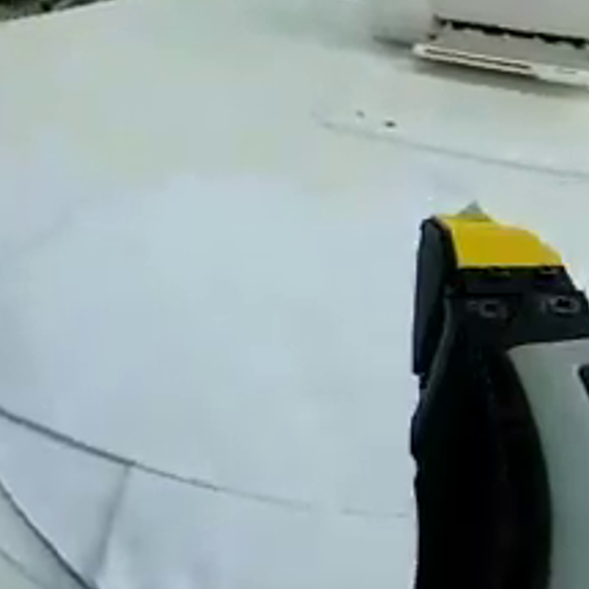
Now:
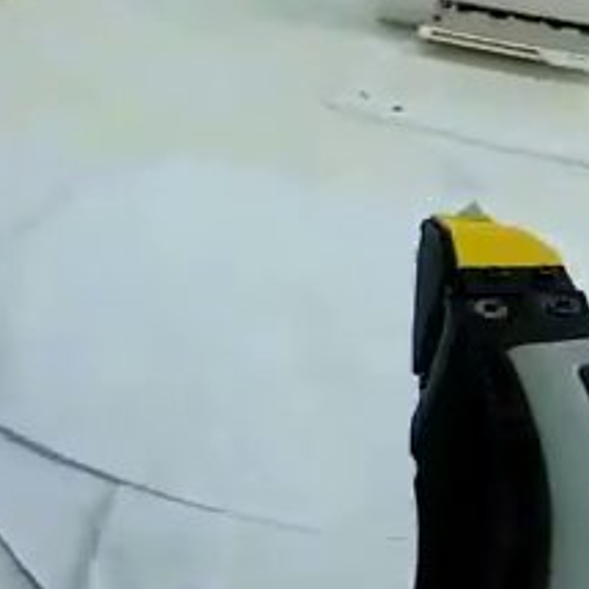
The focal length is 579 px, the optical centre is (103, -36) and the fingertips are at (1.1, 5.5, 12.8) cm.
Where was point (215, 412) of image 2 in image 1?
[216, 406]
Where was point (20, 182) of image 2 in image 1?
[30, 199]
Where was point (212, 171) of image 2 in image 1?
[212, 188]
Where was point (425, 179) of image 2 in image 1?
[418, 194]
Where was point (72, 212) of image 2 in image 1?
[80, 227]
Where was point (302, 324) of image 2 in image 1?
[298, 330]
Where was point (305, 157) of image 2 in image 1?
[301, 174]
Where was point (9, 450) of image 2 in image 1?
[33, 441]
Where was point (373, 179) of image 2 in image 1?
[368, 195]
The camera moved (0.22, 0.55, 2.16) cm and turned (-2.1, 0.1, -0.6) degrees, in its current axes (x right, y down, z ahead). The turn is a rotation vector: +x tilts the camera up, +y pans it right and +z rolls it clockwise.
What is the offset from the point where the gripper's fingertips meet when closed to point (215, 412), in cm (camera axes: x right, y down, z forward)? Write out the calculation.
Match in image 1: (216, 406)
Lens distortion: large, but it mostly cancels out here
Without the rotation = (216, 406) rotated by (2.1, -0.1, 0.6) degrees = (208, 374)
Shift in y = 374 - 412 = -38 px
Pixels from centre = 374 - (-36) = 410 px
Depth = (focal length × move down - pixels from centre × move ahead) / shift = (579 × 0.55 - 410 × 2.16) / (-38) = (318.45 - 885.6) / (-38) = -567.15 / (-38) = 14.9 cm
Right of the camera ≈ 3.8 cm
Down from the camera ≈ 15.1 cm
Offset = (right, down, depth) - fingertips = (3.8, 15.1, 14.9) - (1.1, 5.5, 12.8) = (2.7, 9.6, 2.1) cm
Would closing now pinch that exact spot? no
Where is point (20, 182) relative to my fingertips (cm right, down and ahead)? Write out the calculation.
Match in image 1: (30, 199)
Lens distortion: too large to triangulate
Estimated depth ≈ 30.9 cm
Right of the camera ≈ -4.7 cm
Down from the camera ≈ 12.4 cm
Offset = (right, down, depth) - fingertips = (-4.7, 12.4, 30.9) - (1.1, 5.5, 12.8) = (-5.8, 6.9, 18.1) cm
Would closing now pinch that exact spot? no
